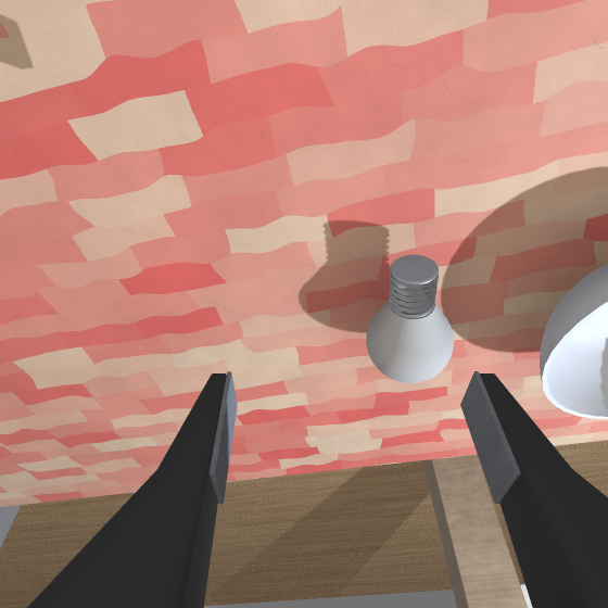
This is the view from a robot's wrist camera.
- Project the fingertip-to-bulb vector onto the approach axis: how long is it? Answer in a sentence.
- Along where the gripper points, the separation between its tips and the bulb is 9 cm.
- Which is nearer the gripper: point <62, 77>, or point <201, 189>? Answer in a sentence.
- In the comparison of point <62, 77> and point <201, 189>, the gripper's nearest is point <201, 189>.
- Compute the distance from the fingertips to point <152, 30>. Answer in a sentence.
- From the fingertips, the distance to point <152, 30> comes to 16 cm.
